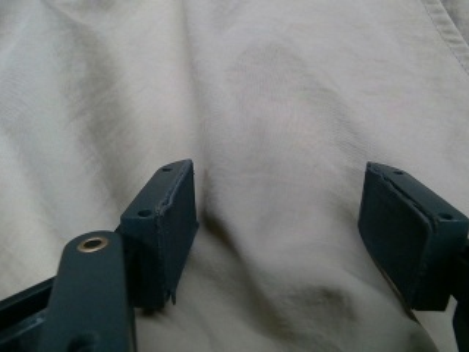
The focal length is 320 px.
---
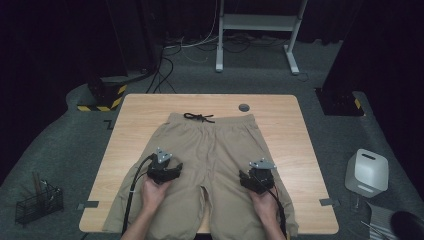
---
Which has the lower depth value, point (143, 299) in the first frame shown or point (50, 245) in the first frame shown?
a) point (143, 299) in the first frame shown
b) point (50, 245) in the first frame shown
a

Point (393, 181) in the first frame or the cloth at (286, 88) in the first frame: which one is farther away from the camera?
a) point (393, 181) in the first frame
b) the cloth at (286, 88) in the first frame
b

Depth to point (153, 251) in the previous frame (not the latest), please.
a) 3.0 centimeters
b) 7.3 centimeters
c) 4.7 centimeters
b

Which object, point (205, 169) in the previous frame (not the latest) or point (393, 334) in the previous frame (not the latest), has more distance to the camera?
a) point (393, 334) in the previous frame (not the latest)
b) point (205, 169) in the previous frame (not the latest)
b

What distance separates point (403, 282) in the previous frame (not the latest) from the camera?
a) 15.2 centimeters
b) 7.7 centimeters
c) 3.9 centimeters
b

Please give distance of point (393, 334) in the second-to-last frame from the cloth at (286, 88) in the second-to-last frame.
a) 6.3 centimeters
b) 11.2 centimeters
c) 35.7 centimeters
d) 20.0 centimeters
b

